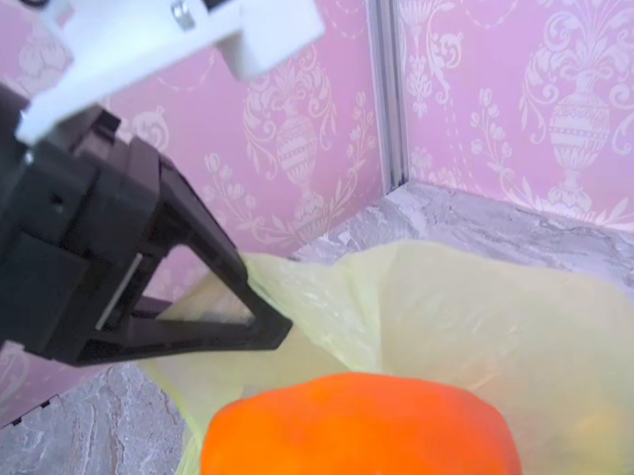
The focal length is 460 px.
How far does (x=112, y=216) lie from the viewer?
0.12 metres

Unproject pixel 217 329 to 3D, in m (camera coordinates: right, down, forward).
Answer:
(-0.039, 0.035, 0.184)

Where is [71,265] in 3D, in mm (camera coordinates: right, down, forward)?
(-61, 7, 123)

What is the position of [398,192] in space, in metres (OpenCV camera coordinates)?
(0.146, -0.070, 0.806)

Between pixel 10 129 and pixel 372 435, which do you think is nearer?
pixel 372 435

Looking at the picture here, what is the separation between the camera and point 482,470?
0.227 feet

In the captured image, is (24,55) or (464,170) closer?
(24,55)

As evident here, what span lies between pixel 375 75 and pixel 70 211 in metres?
0.76

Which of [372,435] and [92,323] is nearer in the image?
[372,435]

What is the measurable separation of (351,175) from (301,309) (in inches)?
26.55

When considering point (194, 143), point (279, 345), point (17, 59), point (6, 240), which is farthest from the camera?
point (194, 143)

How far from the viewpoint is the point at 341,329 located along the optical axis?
0.574ft

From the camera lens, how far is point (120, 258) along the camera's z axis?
0.424ft

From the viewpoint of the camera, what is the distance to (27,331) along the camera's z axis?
0.12 meters

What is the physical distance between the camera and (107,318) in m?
0.15

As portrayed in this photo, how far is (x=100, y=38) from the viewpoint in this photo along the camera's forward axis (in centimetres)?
14.4

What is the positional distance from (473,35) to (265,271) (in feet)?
2.08

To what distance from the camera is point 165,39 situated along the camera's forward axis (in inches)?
5.60

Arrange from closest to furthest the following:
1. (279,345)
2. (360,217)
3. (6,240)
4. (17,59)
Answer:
(6,240) < (279,345) < (17,59) < (360,217)

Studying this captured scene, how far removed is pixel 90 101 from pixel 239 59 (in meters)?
0.04

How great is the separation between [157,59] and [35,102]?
0.110ft

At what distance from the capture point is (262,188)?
0.72m

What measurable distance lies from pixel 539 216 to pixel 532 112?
0.456ft
